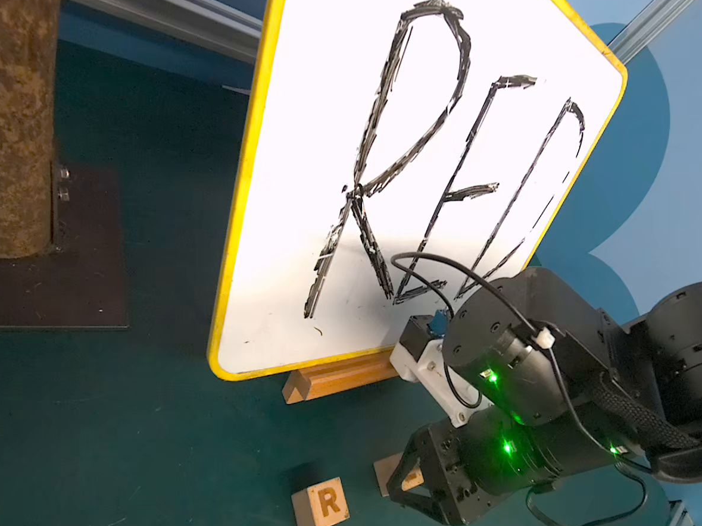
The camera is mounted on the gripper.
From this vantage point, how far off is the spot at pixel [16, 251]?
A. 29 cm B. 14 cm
A.
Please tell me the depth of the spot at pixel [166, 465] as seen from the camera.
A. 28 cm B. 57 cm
A.
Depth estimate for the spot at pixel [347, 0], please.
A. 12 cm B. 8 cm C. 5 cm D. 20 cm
D.
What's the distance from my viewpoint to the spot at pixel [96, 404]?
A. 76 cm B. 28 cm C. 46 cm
B.
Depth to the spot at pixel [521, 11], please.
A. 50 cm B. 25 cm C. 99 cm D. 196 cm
B.
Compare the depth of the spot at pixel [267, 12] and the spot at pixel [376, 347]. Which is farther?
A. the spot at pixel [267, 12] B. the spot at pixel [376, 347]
B.
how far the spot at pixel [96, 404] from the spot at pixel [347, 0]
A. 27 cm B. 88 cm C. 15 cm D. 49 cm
A.
